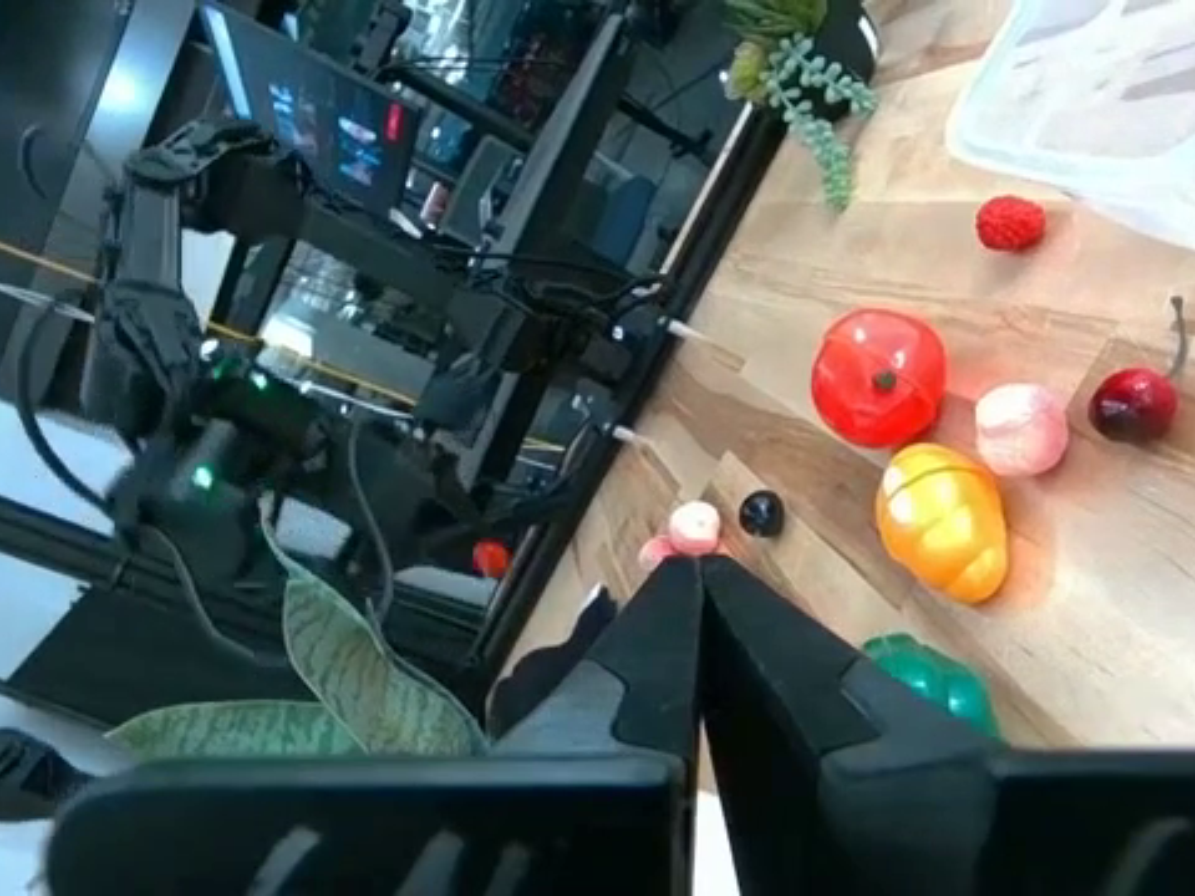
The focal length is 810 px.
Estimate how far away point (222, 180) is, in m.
0.58
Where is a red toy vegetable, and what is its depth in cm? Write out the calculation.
Position in the image: (880, 359)
Edge pixels: (878, 309), (878, 446)
Span in the image = 446 - 309 = 137 px
True span ~ 5.9 cm
Depth = focal length * true span / span in the image = 810 * 5.9 / 137 = 34.9 cm
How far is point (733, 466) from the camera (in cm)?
52.3
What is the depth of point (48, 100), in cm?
297.9
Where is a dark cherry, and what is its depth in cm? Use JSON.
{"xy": [765, 506], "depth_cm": 43.0}
